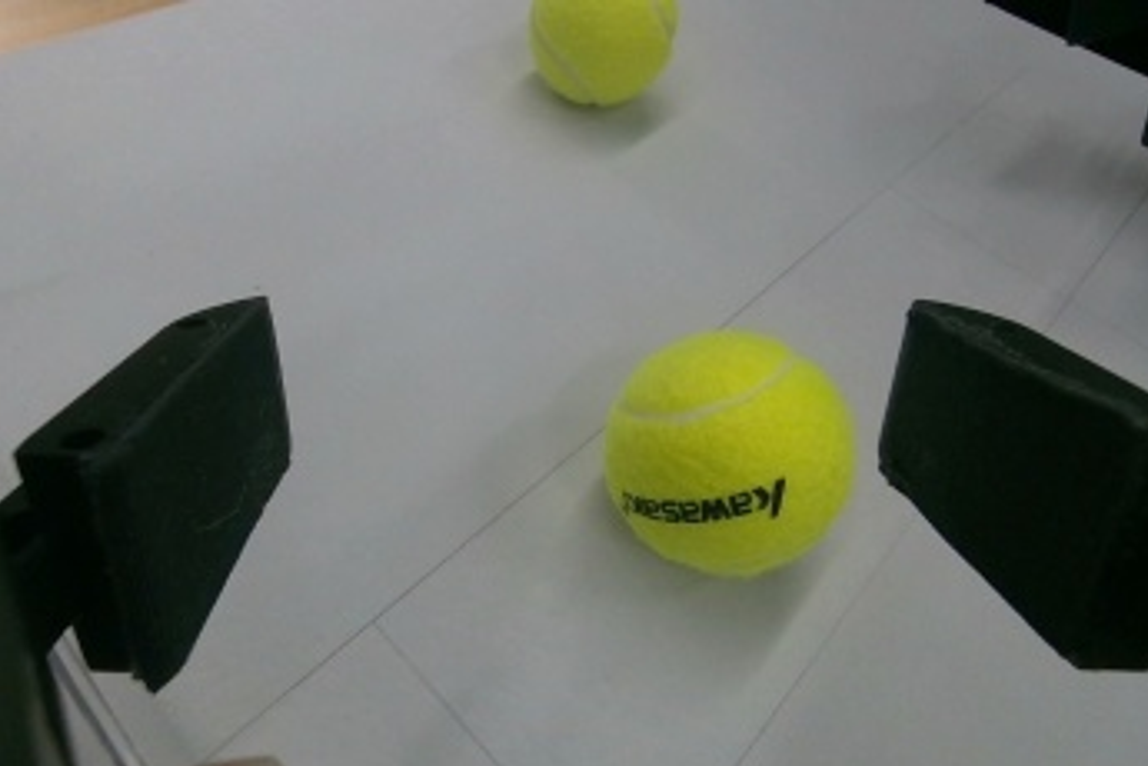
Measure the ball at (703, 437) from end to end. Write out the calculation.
Physical size ≈ 6.1 cm
Opposite edges: (627, 386), (830, 521)
Size in the image = √((830 − 627)² + (521 − 386)²) = 244 px
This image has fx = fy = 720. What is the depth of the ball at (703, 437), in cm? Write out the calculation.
Depth = focal length × physical size ÷ size in the image = 720 × 6.1 ÷ 244 = 18.0 cm
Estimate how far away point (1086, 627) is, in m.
0.070
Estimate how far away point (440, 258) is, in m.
0.270
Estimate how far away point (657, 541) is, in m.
0.190
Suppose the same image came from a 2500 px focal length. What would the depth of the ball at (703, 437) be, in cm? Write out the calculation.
Depth = focal length × physical size ÷ size in the image = 2500 × 6.1 ÷ 244 = 62.5 cm
